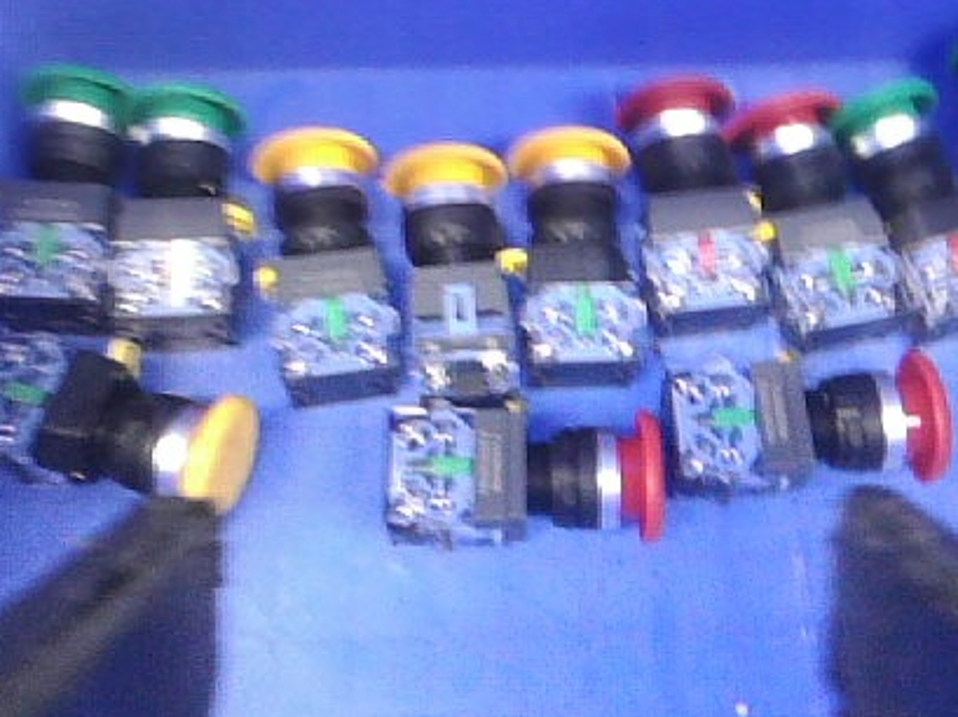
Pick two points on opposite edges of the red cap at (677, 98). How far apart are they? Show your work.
Physical span ≈ 3.5 cm
Edge pixels: (617, 108), (730, 90)
Span in pixels = √((730 − 617)² + (108 − 90)²) = 114 px
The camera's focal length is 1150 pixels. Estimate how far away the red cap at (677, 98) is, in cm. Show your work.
Distance from the camera = focal length × physical span ÷ span in pixels = 1150 × 3.5 ÷ 114 = 35.3 cm
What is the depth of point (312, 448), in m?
0.341
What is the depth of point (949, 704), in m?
0.090
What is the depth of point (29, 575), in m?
0.322
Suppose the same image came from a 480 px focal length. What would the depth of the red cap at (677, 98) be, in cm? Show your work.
Distance from the camera = focal length × physical span ÷ span in pixels = 480 × 3.5 ÷ 114 = 14.7 cm
